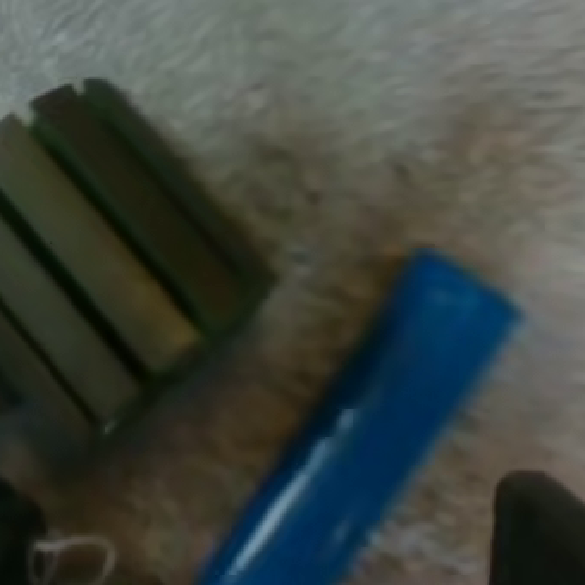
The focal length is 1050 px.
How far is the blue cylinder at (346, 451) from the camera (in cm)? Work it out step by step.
Actual span ≈ 1.7 cm
Endpoints: (304, 423), (403, 489)
Apparent span = √((403 − 304)² + (489 − 423)²) = 119 px
Distance from the camera = focal length × actual span / apparent span = 1050 × 1.7 / 119 = 15.0 cm
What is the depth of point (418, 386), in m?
0.153
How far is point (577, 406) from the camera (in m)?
0.160
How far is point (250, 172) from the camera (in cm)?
17.1
